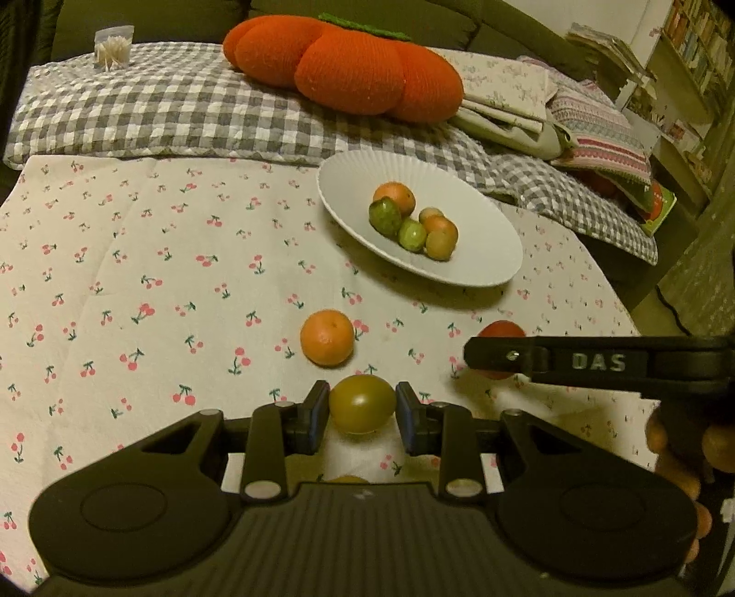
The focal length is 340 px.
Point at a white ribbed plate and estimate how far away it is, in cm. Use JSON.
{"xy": [478, 267], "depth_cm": 29.9}
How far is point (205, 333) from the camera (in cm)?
20.4
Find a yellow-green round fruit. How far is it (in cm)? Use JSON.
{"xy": [362, 403], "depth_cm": 14.5}
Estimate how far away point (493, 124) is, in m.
0.553
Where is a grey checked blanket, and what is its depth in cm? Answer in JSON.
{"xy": [161, 110], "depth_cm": 29.0}
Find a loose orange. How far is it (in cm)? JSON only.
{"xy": [327, 338], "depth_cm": 20.3}
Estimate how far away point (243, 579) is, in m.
0.037
